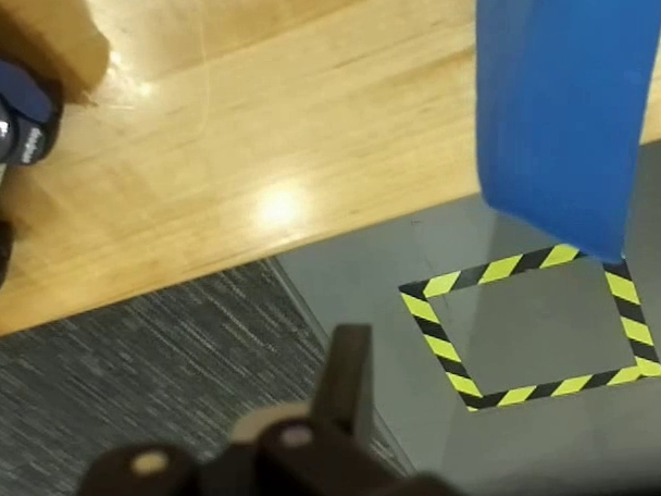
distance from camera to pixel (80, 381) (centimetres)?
209.7 cm

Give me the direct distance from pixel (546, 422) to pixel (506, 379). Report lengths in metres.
0.196 m

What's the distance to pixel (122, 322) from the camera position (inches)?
76.2 in

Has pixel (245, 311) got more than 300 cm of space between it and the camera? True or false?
False

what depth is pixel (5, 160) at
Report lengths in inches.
12.7 in

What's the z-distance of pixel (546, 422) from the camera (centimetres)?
197.3 cm

